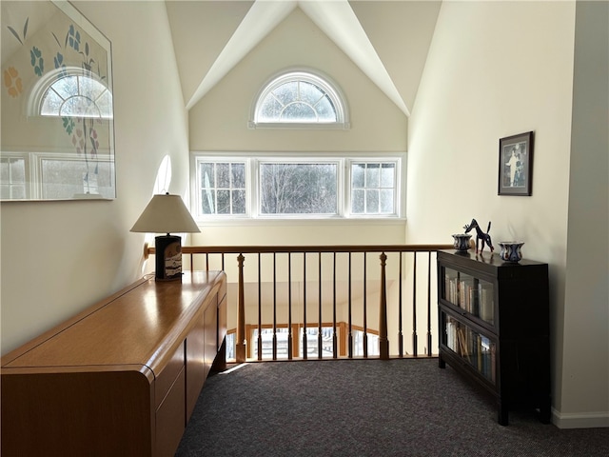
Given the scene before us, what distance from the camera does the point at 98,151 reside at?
2258 millimetres

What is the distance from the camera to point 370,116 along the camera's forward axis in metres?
5.03

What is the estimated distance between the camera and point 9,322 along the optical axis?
4.89 ft

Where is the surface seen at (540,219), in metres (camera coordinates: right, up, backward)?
(1.33, 0.05, -2.38)

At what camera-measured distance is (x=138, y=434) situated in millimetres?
1237

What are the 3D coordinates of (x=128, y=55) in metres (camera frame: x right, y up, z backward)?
(-1.16, 1.14, -2.79)

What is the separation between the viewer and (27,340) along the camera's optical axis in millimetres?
1592

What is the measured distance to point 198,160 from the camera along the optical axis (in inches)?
196

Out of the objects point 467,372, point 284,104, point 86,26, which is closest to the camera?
point 86,26

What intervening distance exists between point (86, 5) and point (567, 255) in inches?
109

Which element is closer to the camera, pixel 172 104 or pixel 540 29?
pixel 540 29

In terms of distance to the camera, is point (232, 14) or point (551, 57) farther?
point (232, 14)

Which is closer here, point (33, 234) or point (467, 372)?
point (33, 234)

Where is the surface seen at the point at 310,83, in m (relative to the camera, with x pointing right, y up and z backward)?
(0.07, 1.73, -5.05)

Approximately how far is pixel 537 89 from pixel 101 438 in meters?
2.66

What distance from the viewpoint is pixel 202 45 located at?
404 centimetres

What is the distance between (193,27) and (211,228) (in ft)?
7.12

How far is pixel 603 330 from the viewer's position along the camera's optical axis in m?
2.21

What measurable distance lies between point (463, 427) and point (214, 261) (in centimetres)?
350

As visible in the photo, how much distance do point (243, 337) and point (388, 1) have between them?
3158 millimetres

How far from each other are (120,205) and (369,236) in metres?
3.21

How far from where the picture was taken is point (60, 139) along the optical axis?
186cm

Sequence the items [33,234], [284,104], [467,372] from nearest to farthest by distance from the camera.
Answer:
[33,234], [467,372], [284,104]
